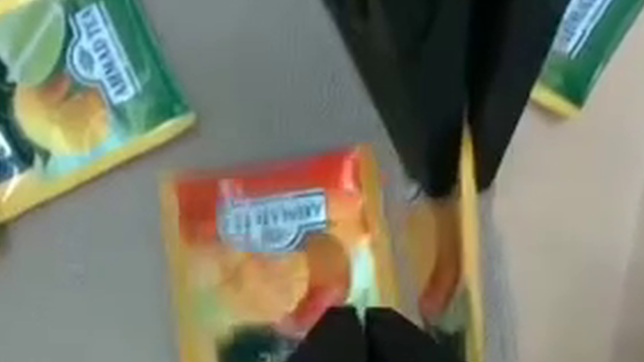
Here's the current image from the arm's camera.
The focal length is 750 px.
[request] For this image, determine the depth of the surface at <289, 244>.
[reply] The depth is 217mm.
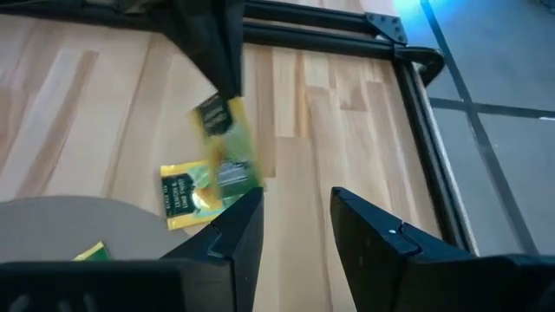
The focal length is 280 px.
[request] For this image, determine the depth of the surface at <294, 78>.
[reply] The depth is 380mm.
